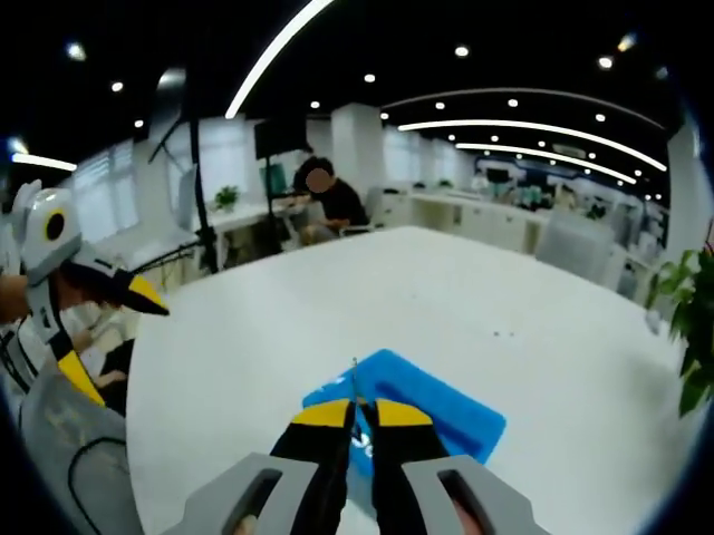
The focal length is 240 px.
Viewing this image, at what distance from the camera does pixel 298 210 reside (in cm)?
217.0

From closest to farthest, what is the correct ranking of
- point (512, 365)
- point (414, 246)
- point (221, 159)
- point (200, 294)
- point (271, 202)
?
1. point (512, 365)
2. point (200, 294)
3. point (414, 246)
4. point (271, 202)
5. point (221, 159)

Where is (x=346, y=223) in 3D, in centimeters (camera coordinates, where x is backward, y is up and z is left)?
(-194.2, 51.7, 12.2)

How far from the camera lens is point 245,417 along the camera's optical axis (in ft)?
0.753

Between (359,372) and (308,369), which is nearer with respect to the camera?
(359,372)

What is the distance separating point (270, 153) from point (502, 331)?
1.950m

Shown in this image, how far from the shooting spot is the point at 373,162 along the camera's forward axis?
11.836 ft

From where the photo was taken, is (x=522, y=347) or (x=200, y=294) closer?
(x=522, y=347)

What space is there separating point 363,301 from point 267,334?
0.668 ft

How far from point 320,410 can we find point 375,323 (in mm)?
325

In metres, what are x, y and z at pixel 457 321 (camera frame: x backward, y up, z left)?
(-0.406, -0.068, -0.180)

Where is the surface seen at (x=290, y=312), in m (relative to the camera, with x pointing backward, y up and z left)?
(-0.449, -0.055, 0.139)

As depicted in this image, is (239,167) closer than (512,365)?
No

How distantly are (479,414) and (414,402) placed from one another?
0.276 feet

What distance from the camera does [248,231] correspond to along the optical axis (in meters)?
2.420

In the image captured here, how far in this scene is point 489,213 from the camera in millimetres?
2149

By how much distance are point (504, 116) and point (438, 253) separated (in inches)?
169.35

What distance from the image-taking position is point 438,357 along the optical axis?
326 millimetres

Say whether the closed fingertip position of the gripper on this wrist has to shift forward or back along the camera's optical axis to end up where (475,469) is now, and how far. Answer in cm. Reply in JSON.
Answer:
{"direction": "back", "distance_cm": 8.0}

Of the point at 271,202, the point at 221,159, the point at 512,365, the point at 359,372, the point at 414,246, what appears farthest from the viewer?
the point at 221,159

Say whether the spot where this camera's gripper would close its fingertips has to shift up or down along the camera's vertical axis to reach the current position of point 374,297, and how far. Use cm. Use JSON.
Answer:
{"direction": "up", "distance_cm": 3.5}

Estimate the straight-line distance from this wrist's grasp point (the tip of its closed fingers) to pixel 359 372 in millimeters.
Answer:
132

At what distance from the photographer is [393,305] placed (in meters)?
0.464

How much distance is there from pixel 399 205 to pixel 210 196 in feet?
10.350

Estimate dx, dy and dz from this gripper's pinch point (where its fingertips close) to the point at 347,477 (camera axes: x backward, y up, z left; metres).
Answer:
(-0.046, -0.126, 0.017)

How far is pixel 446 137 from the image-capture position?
4.981 meters

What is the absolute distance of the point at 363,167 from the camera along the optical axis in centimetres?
354.0
